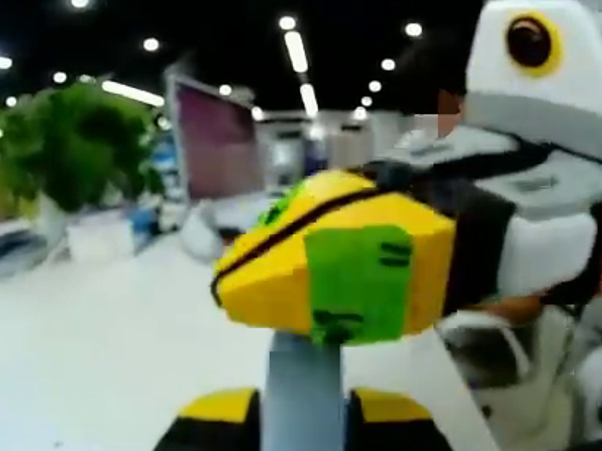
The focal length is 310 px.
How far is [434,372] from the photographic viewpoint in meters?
0.140

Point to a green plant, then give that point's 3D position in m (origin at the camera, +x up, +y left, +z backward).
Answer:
[68,154], at (0.094, 0.294, -0.307)

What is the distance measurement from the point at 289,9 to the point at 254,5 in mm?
439

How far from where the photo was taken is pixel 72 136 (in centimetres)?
31.5

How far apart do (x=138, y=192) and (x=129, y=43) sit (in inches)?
174.53

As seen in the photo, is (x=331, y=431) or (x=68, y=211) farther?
(x=68, y=211)

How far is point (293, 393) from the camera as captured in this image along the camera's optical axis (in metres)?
0.073

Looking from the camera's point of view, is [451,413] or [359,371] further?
[359,371]

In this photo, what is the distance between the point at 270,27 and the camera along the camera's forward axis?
3.616 metres

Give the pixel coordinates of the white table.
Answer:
[9, 381]

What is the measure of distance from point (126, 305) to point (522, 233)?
0.857 feet

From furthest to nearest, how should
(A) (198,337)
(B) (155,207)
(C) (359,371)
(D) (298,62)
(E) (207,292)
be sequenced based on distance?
(D) (298,62), (B) (155,207), (E) (207,292), (A) (198,337), (C) (359,371)

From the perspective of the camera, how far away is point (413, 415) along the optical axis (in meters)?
0.080

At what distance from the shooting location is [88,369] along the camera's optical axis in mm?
134

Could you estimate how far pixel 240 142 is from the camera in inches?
26.22

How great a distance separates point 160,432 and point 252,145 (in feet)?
2.277

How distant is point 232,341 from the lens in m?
0.178

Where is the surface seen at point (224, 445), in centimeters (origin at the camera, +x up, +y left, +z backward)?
(-6.0, 2.2, -6.8)

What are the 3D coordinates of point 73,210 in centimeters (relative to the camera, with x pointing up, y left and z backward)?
(2.8, 32.3, -35.9)

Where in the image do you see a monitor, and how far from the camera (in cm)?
(214, 147), 54.8 cm
